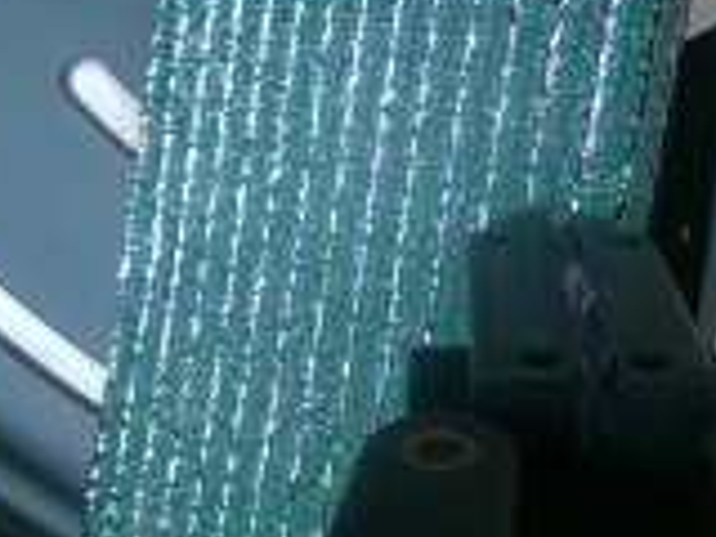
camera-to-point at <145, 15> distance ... 6.8 inches
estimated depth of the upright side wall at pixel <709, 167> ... 4.6 inches
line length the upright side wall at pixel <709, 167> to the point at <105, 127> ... 4.1 inches
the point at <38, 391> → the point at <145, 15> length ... 2.7 inches
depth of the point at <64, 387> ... 7.1 inches
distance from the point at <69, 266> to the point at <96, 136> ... 0.9 inches
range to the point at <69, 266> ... 7.0 inches
